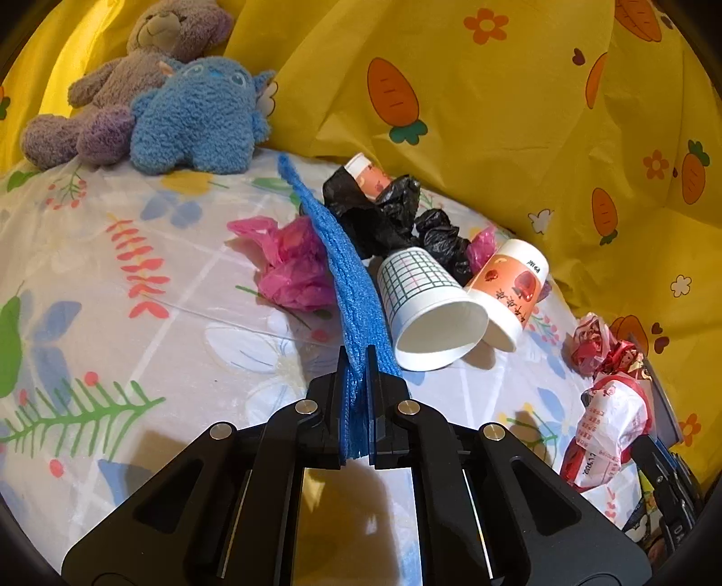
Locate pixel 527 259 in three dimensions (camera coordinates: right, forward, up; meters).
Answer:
(0.141, 0.196, 0.023)

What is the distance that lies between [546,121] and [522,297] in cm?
33.8

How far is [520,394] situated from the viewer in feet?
0.681

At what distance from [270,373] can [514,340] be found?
0.175 metres

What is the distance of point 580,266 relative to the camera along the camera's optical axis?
546mm

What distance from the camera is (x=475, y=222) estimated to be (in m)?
0.448

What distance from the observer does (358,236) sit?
0.198 metres

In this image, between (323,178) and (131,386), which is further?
(323,178)

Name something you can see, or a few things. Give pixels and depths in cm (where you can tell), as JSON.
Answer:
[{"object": "crumpled pink plastic bag", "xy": [293, 266], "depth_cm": 16.8}, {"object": "blue foam net sleeve", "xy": [356, 288]}, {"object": "orange printed paper cup", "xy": [510, 288], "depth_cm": 18.8}, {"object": "blue plush toy", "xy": [198, 117], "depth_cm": 23.6}, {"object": "yellow carrot-print curtain", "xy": [496, 112], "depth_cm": 33.4}, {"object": "purple teddy bear", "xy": [131, 81]}]

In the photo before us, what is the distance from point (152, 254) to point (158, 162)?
0.144 m

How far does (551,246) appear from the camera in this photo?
1.618 feet

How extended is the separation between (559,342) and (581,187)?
385mm

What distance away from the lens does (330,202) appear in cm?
18.7

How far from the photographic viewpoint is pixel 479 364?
21.9 cm

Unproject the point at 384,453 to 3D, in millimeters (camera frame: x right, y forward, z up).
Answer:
(7, 64, -45)

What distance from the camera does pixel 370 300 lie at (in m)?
0.135

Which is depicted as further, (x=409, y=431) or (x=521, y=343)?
(x=521, y=343)

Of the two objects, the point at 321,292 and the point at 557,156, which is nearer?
the point at 321,292
